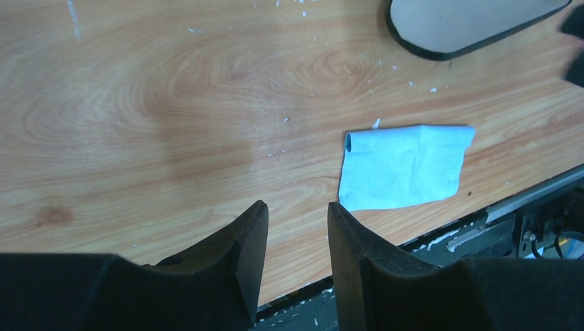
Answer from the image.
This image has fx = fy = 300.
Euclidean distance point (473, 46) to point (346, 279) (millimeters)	194
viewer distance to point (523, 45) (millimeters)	277
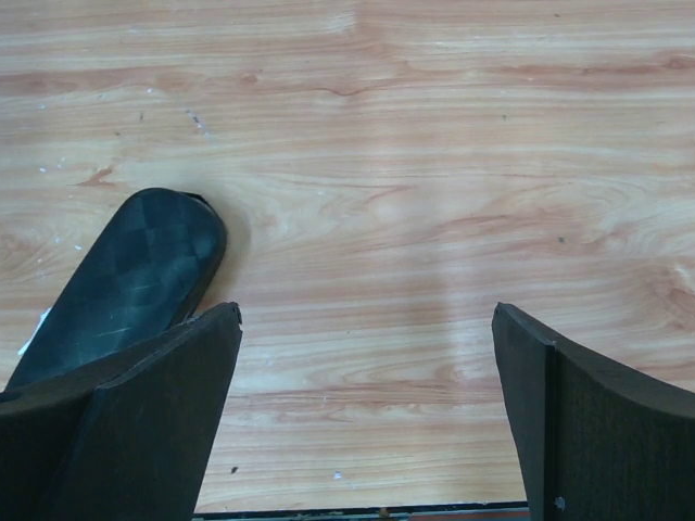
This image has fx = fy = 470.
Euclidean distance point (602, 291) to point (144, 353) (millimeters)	252
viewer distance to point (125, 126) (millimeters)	300
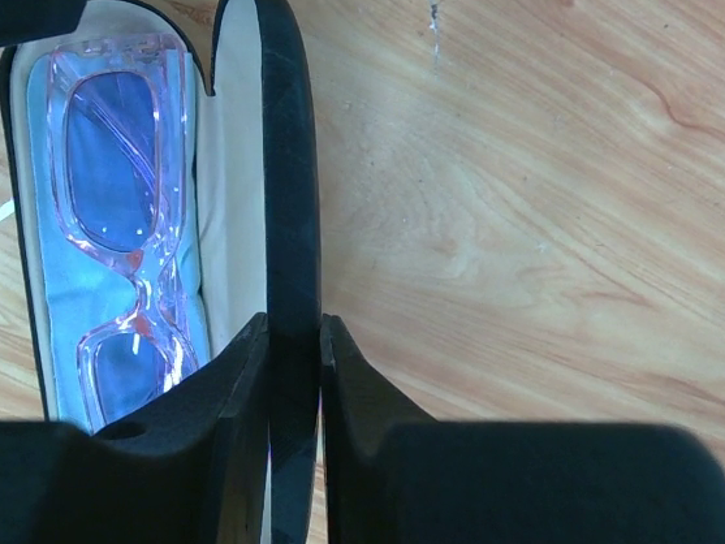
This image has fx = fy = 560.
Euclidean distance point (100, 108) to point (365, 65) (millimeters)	83
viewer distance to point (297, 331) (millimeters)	123
